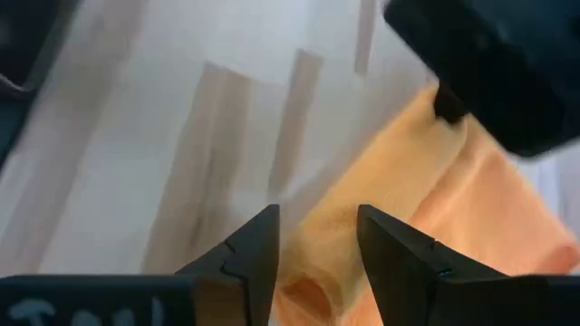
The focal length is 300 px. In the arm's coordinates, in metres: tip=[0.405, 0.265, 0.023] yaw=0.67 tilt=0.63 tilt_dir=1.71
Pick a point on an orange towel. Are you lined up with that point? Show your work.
Orange towel: at (446, 200)
Going straight down, the gripper lands at: (285, 214)
Gap right in the image ≈ 0.097 m
Gap up in the image ≈ 0.008 m
Image right, in the arm's axes = (cos(yaw), sin(yaw)) = (cos(0.67), sin(0.67)) = (0.784, 0.621)
Image up, in the arm's axes = (-sin(yaw), cos(yaw)) = (-0.621, 0.784)
Move = gap right × image right + gap up × image up = 0.097 × (0.784, 0.621) + 0.008 × (-0.621, 0.784) = (0.071, 0.067) m
New position = tip + move = (0.405, 0.265) + (0.071, 0.067) = (0.476, 0.332) m
Length of the move = √(0.071² + 0.067²) = 0.098 m
Lined up (within 0.02 m)? 0.098 ≥ 0.02, so no
